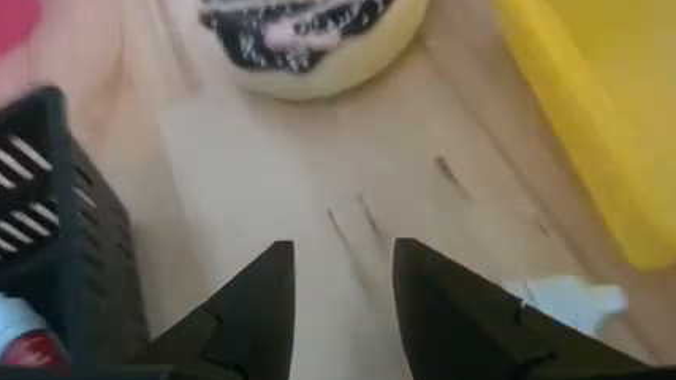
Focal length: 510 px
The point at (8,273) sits 0.172 m from the camera.
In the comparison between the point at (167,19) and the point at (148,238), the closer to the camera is the point at (148,238).
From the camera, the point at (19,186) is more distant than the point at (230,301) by 0.077 m.
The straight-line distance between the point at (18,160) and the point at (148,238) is 0.047 m.
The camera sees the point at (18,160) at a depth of 0.146 m.
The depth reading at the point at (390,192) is 0.158 m.
